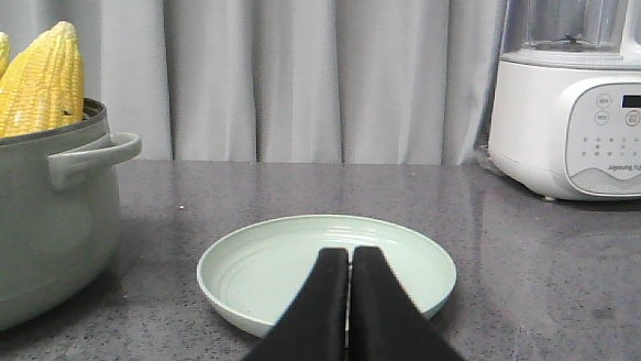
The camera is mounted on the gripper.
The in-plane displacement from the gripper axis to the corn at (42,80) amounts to 236 mm to the left and 30 mm down.
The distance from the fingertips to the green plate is 347 mm.
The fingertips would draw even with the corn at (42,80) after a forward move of 314 mm.
